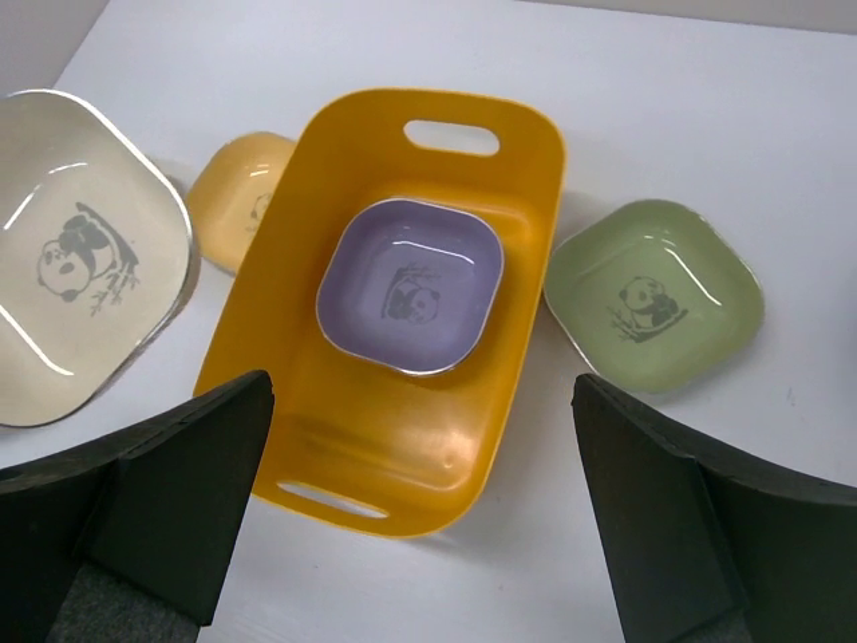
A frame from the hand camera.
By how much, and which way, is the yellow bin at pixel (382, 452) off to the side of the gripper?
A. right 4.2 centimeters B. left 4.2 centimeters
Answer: B
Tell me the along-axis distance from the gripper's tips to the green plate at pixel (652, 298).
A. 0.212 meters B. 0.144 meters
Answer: A
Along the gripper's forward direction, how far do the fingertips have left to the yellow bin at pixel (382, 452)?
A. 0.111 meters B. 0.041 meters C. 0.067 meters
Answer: A
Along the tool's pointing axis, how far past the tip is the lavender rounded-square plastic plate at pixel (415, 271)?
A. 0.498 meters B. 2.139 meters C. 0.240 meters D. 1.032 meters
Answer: C
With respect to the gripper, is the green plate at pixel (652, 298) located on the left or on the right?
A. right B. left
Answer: A
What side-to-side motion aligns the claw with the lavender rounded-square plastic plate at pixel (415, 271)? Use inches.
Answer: left 0.7 inches
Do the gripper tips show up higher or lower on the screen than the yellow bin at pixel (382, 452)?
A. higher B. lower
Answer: A
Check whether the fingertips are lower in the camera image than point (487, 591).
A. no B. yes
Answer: A
